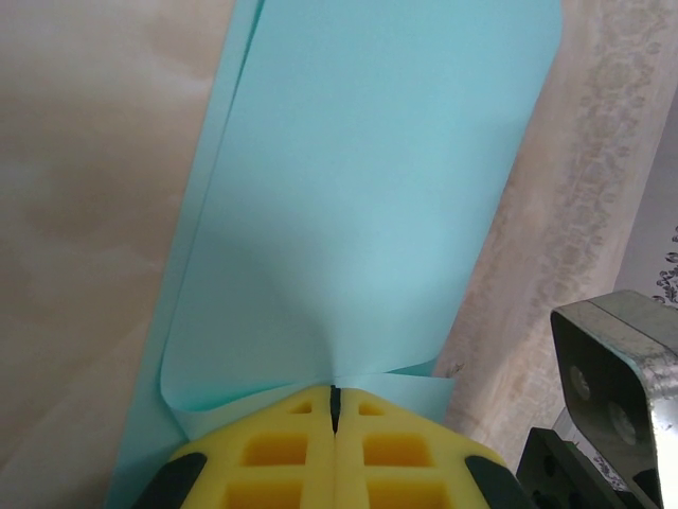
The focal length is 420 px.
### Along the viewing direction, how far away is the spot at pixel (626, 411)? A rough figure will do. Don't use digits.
One hundred millimetres.

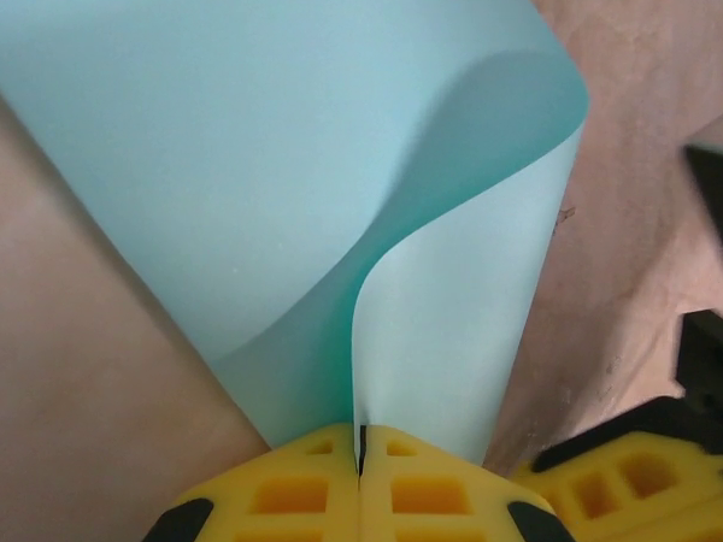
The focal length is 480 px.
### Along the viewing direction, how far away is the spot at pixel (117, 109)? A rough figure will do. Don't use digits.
Sixty-one millimetres.

